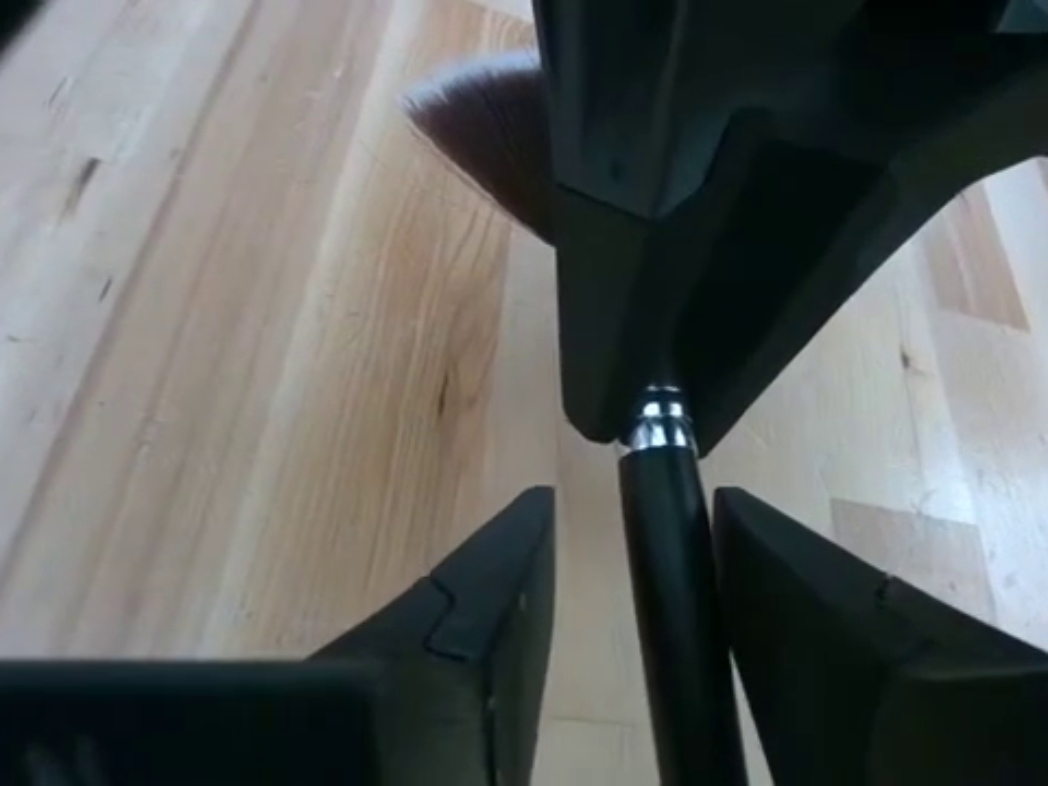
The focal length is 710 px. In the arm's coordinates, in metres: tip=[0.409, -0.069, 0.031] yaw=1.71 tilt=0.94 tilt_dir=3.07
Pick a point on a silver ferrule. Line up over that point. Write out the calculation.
Silver ferrule: pixel (660, 429)
Going straight down, the gripper lands at: (640, 523)
Gap right in the picture: about 0.001 m
Gap up in the picture: about 0.012 m
Picture right, in the arm's axes = (cos(yaw), sin(yaw)) = (cos(1.71), sin(1.71)) = (-0.139, 0.990)
Picture up, in the arm's axes = (-sin(yaw), cos(yaw)) = (-0.990, -0.139)
Move = gap right * picture right + gap up * picture up = 0.001 * (-0.139, 0.990) + 0.012 * (-0.990, -0.139) = (-0.012, -0.001) m
Goal = tip + move = (0.409, -0.069) + (-0.012, -0.001) = (0.397, -0.070) m
Length of the move = sqrt((-0.012)^2 + (-0.001)^2) = 0.012 m
Lined up already (within 0.02 m)? 0.012 < 0.02, so yes
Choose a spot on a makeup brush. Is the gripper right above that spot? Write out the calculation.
Makeup brush: pixel (474, 110)
Going straight down, the gripper lands at: (640, 523)
Gap right in the picture: about -0.034 m
Gap up in the picture: about 0.046 m
Picture right, in the arm's axes = (cos(yaw), sin(yaw)) = (cos(1.71), sin(1.71)) = (-0.139, 0.990)
Picture up, in the arm's axes = (-sin(yaw), cos(yaw)) = (-0.990, -0.139)
Move = gap right * picture right + gap up * picture up = -0.034 * (-0.139, 0.990) + 0.046 * (-0.990, -0.139) = (-0.041, -0.040) m
Goal = tip + move = (0.409, -0.069) + (-0.041, -0.040) = (0.368, -0.109) m
Length of the move = sqrt((-0.041)^2 + (-0.040)^2) = 0.057 m
Lined up (within 0.02 m)? 0.057 >= 0.02, so no
